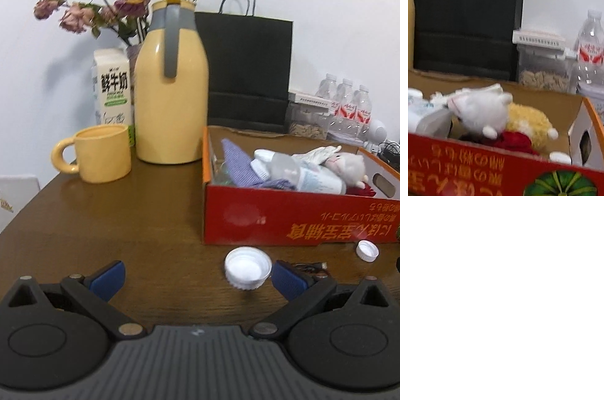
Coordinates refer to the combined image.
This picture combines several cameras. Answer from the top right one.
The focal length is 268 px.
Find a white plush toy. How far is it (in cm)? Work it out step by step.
Position in the image: (485, 109)
Opposite edges: (447, 105), (508, 117)
Apparent size = √((508 − 447)² + (117 − 105)²) = 62 px
Physical size ≈ 6.4 cm
Depth = focal length × physical size ÷ apparent size = 268 × 6.4 ÷ 62 = 27.7 cm
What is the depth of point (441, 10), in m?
0.519
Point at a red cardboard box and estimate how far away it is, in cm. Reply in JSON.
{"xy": [434, 166], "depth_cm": 21.7}
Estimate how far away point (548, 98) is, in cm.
38.8
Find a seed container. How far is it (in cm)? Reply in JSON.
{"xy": [542, 65], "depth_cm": 48.4}
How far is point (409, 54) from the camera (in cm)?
48.9
